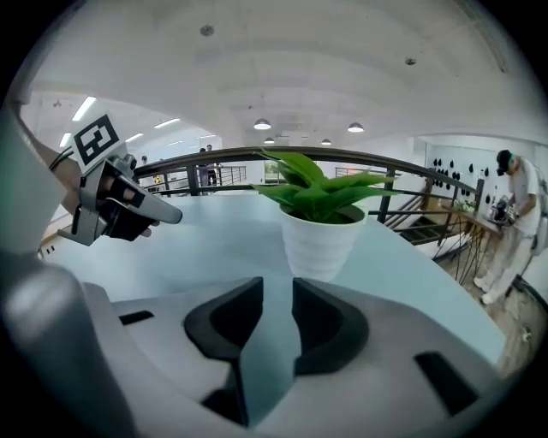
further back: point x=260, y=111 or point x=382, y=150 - point x=260, y=111
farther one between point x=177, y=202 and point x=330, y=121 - point x=330, y=121
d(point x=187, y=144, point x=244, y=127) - 2.70 metres
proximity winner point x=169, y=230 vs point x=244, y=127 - point x=169, y=230
